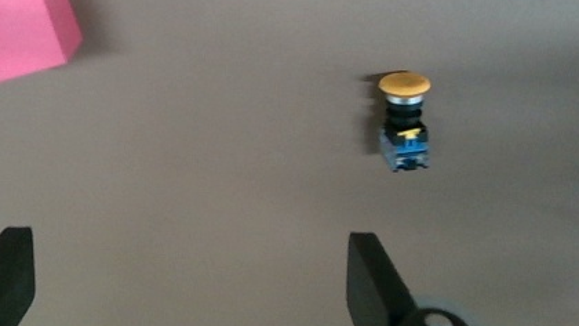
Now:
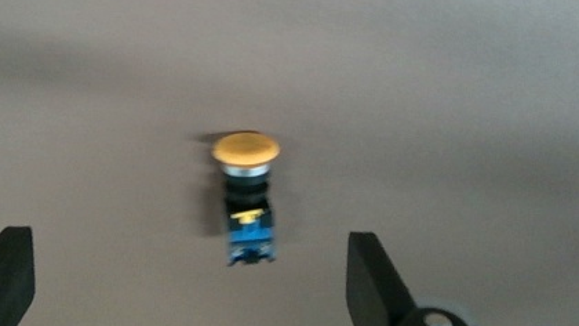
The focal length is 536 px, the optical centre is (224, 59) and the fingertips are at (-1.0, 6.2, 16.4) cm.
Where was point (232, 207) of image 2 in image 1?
[395, 128]
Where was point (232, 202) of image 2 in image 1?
[395, 124]
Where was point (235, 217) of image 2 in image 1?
[400, 135]
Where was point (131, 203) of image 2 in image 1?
[313, 131]
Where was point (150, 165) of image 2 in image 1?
[327, 101]
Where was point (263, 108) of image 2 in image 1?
[413, 53]
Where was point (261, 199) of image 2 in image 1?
[417, 121]
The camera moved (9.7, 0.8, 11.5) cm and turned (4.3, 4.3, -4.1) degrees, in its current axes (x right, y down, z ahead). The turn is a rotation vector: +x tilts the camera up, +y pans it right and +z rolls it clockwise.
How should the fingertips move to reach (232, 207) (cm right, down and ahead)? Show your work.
Match in image 1: (395, 128)
Lens distortion: small
Without the rotation = (395, 128) rotated by (-4.3, -4.3, 4.1) degrees = (347, 178)
Shift in x = 347 − 232 = 115 px
Pixels from centre = 347 − 224 = 123 px
Depth = (focal length × move right − pixels from centre × move ahead) ÷ shift = (536 × 9.7 − 123 × 11.5) ÷ 115 = (5199.2 − 1414.5) ÷ 115 = 3784.7 ÷ 115 = 32.9 cm
Right of the camera = (x − centre x) × depth ÷ focal length = (232 − 224) × 32.9 ÷ 536 = 0.5 cm
Down from the camera = (y − centre y) × depth ÷ focal length = (207 − 59) × 32.9 ÷ 536 = 9.1 cm
Offset = (right, down, depth) − fingertips = (0.5, 9.1, 32.9) − (-1.0, 6.2, 16.4) = (1.5, 2.9, 16.5) cm
Between the fingers? no
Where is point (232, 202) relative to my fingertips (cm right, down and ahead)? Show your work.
Match in image 1: (395, 124)
Lens distortion: small
Without the rotation = (395, 124) rotated by (-4.3, -4.3, 4.1) degrees = (347, 174)
Shift in x = 347 − 232 = 115 px
Pixels from centre = 347 − 224 = 123 px
Depth = (focal length × move right − pixels from centre × move ahead) ÷ shift = (536 × 9.7 − 123 × 11.5) ÷ 115 = (5199.2 − 1414.5) ÷ 115 = 3784.7 ÷ 115 = 32.9 cm
Right of the camera = (x − centre x) × depth ÷ focal length = (232 − 224) × 32.9 ÷ 536 = 0.5 cm
Down from the camera = (y − centre y) × depth ÷ focal length = (202 − 59) × 32.9 ÷ 536 = 8.8 cm
Offset = (right, down, depth) − fingertips = (0.5, 8.8, 32.9) − (-1.0, 6.2, 16.4) = (1.5, 2.6, 16.5) cm
Between the fingers? no
